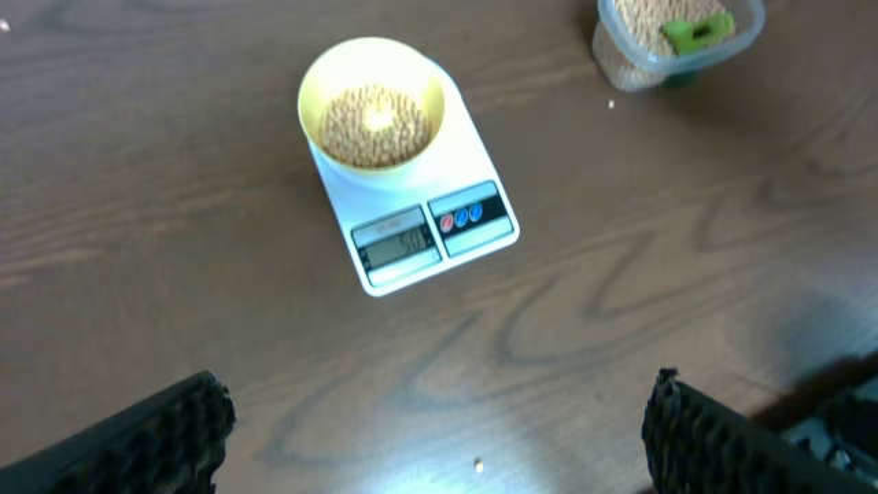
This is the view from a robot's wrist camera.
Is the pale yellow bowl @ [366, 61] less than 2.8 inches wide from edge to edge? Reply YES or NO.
NO

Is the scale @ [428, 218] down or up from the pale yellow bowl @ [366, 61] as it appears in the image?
Down

